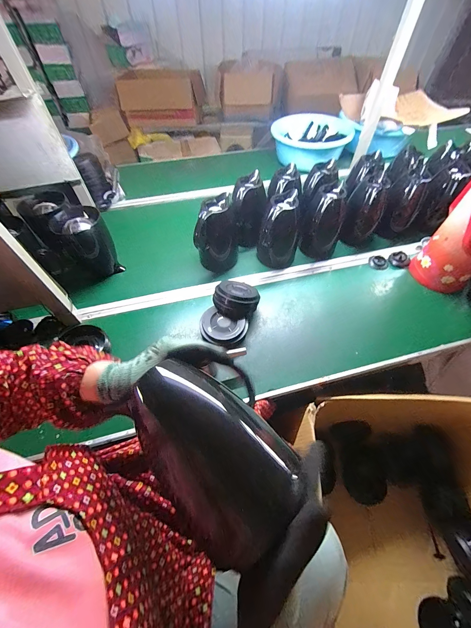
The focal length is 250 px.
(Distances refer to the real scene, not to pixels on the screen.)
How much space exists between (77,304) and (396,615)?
1189mm

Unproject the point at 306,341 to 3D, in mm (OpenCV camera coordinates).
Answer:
(189, 72, 673)

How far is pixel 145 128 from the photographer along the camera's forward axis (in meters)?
1.646

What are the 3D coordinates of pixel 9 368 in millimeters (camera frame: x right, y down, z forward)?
(-283, 68, 316)

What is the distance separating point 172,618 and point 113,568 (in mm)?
145

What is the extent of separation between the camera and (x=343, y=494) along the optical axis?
2.438 feet

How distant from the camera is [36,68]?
1284 millimetres

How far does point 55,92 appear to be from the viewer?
1467 millimetres

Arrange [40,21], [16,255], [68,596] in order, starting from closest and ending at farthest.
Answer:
1. [68,596]
2. [16,255]
3. [40,21]

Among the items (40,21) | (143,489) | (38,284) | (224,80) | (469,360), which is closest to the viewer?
(143,489)

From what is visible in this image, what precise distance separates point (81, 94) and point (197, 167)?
3.010ft

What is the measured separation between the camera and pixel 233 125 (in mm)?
1750

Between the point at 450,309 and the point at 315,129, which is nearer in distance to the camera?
the point at 450,309

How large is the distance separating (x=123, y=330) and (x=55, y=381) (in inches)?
15.75

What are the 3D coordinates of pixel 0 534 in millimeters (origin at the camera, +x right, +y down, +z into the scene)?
(-182, 171, 195)

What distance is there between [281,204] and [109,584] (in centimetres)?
74.1

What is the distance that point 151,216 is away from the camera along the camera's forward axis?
3.009ft

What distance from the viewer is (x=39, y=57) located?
1.226m

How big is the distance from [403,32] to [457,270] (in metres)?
0.797

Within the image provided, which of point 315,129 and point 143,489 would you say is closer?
point 143,489

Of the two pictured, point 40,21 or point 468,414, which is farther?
point 40,21

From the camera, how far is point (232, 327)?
630 mm

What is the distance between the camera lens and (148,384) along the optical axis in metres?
0.305
